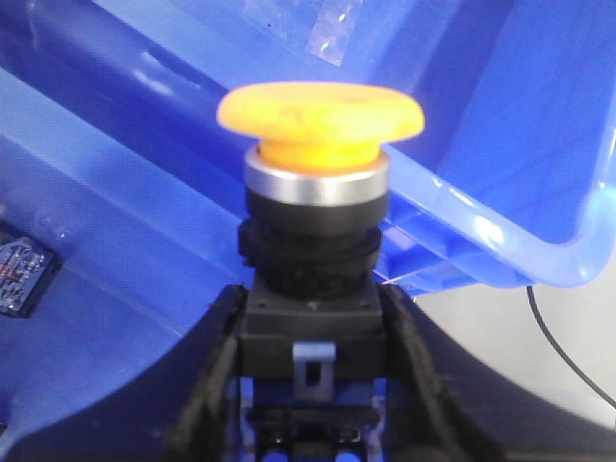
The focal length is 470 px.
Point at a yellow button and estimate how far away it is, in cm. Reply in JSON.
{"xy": [315, 127], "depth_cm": 8.7}
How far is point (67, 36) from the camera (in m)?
0.152
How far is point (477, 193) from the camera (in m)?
0.259
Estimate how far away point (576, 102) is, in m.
0.222
